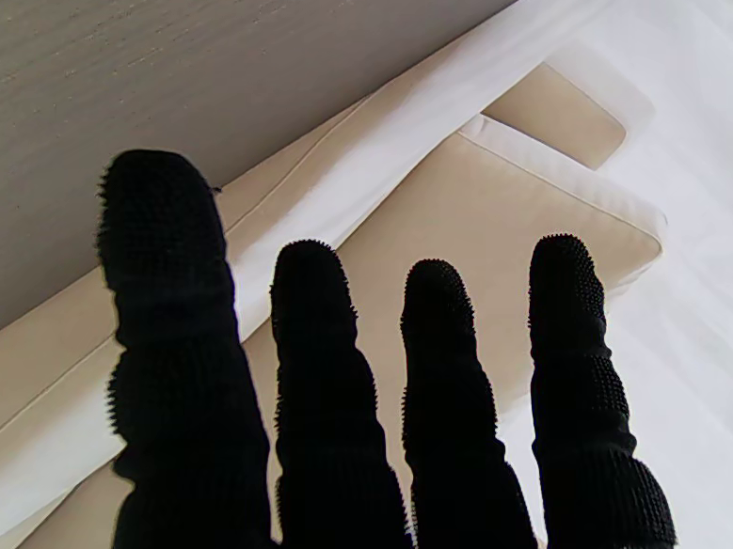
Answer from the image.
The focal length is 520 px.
the depth at the surface at (x=418, y=207)? I'd say 44.0 cm.
how far is the surface at (x=55, y=312) from the surface at (x=456, y=188) in real life ~34.7 cm
distance camera the surface at (x=55, y=312) 45.6 cm.
I'd like to know the distance between the surface at (x=650, y=335) and the surface at (x=471, y=138). Roughly 23.6 cm.
Give me the range from the camera to the surface at (x=650, y=335). 42.2 cm, roughly.
Which has the larger depth value, the surface at (x=456, y=188) or the surface at (x=127, y=92)? The surface at (x=456, y=188) is deeper.
How far away does the surface at (x=471, y=138) sit from the point where this was shot? Depth: 45.9 cm.
